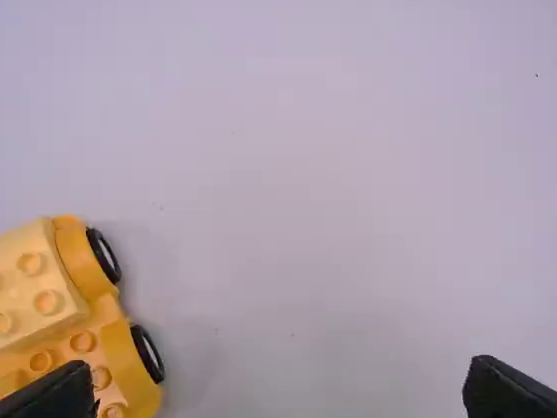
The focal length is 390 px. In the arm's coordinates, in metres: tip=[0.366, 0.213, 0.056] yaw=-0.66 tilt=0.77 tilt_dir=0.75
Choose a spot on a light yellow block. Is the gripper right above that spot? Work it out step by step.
Light yellow block: at (21, 282)
Spot straight below the gripper: (252, 371)
Offset right in the image ~ -0.090 m
Offset up in the image ~ 0.033 m
Image right, in the arm's axes = (cos(yaw), sin(yaw)) = (cos(-0.66), sin(-0.66)) = (0.790, -0.613)
Image up, in the arm's axes = (-sin(yaw), cos(yaw)) = (0.613, 0.790)
Move = offset right * image right + offset up * image up = -0.090 * (0.790, -0.613) + 0.033 * (0.613, 0.790) = (-0.051, 0.081) m
Goal = tip + move = (0.366, 0.213) + (-0.051, 0.081) = (0.315, 0.294) m
Distance to move = sqrt((-0.051)**2 + 0.081**2) = 0.096 m
Lined up (within 0.02 m)? 0.096 >= 0.02, so no
